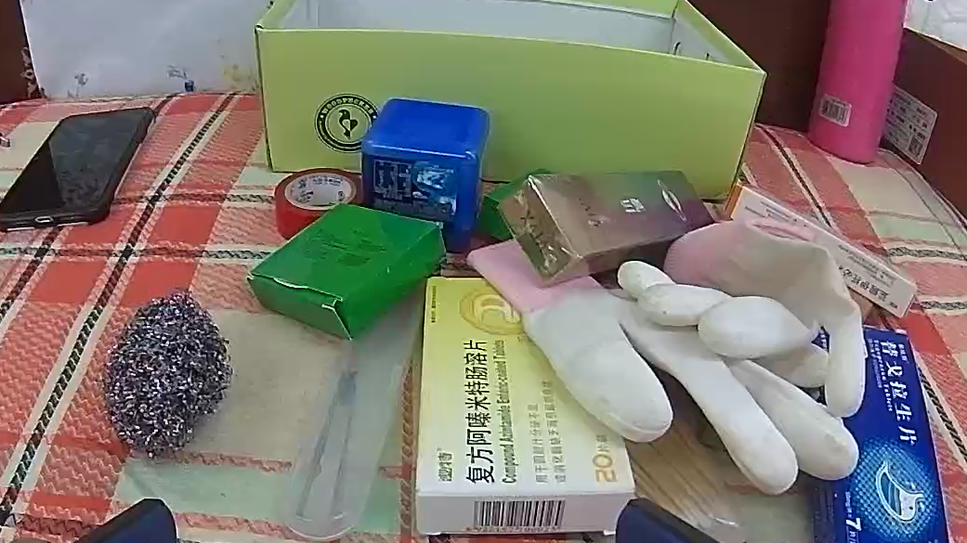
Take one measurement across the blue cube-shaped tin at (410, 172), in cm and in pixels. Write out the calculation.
Real size ≈ 5.5 cm
Edge pixels: (362, 166), (480, 182)
Size in the image = √((480 - 362)² + (182 - 166)²) = 119 px
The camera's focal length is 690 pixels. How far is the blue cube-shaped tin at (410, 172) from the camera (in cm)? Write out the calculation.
Depth = focal length · real size / size in the image = 690 · 5.5 / 119 = 31.9 cm
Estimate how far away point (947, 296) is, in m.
0.333
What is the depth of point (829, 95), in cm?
44.2
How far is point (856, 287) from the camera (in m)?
0.294
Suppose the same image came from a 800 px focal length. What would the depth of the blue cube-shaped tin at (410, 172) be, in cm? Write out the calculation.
Depth = focal length · real size / size in the image = 800 · 5.5 / 119 = 37.0 cm
